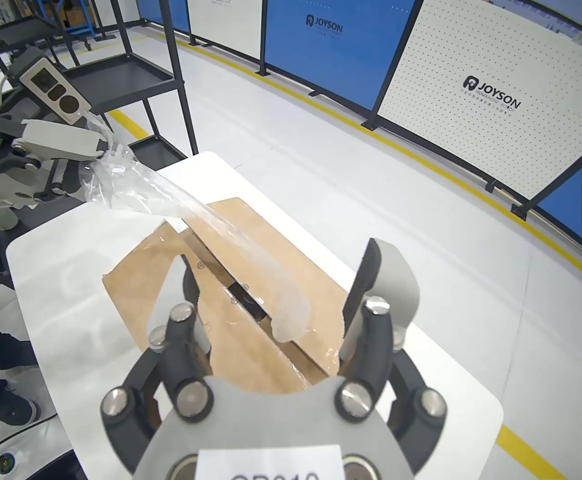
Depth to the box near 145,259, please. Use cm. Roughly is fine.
Estimated at 28 centimetres.
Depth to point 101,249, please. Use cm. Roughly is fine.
Estimated at 47 centimetres.
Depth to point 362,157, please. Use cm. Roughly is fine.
Estimated at 175 centimetres.
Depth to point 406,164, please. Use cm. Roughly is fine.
Estimated at 179 centimetres.
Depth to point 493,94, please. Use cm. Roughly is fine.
Estimated at 142 centimetres.
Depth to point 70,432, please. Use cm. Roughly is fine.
Estimated at 30 centimetres.
